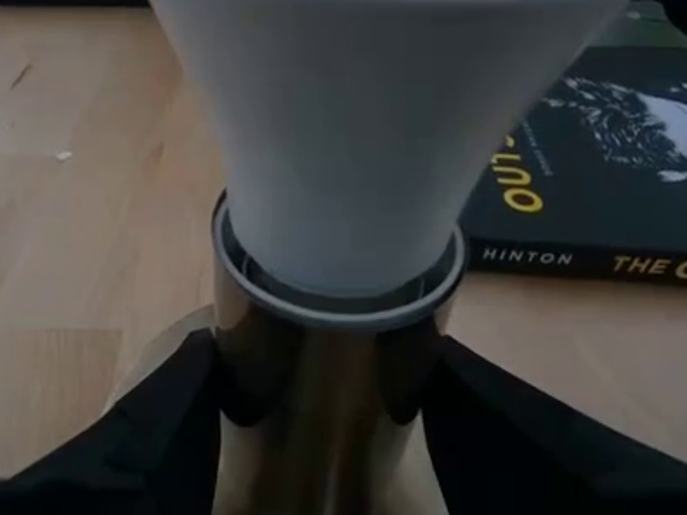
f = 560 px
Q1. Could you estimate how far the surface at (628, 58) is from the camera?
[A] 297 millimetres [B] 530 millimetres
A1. A

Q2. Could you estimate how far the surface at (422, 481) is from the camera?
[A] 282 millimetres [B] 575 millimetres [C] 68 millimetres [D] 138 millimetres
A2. D

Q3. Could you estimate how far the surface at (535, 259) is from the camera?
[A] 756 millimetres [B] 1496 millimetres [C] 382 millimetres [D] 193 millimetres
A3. D

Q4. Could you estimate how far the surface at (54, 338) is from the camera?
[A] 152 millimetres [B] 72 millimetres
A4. A

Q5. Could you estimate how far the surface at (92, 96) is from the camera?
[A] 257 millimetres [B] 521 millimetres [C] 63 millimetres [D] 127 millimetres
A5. A

